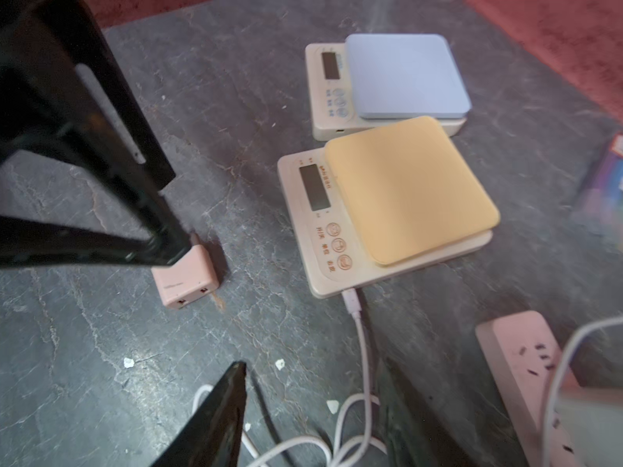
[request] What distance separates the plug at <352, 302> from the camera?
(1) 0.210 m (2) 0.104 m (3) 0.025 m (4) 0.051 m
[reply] 1
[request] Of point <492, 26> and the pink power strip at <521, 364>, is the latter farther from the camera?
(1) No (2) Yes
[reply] 1
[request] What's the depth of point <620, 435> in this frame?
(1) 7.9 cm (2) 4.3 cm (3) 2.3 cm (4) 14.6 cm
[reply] 4
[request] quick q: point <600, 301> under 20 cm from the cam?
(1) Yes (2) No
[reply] 2
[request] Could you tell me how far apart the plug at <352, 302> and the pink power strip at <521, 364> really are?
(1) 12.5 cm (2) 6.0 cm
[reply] 1
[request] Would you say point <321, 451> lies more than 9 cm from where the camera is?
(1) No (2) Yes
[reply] 2
